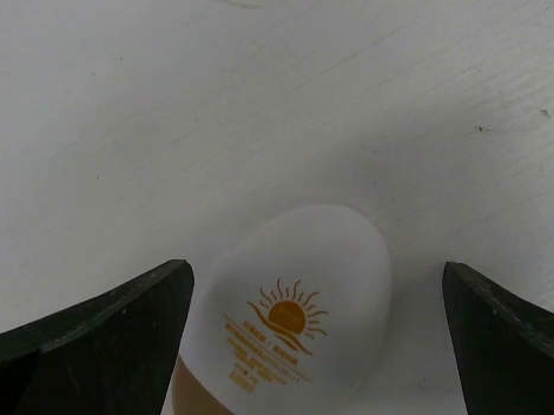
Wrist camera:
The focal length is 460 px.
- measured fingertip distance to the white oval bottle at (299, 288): 8mm
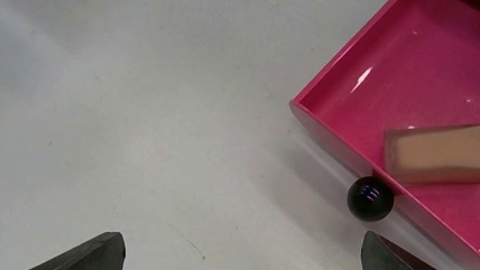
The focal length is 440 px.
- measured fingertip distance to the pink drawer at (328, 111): 206mm
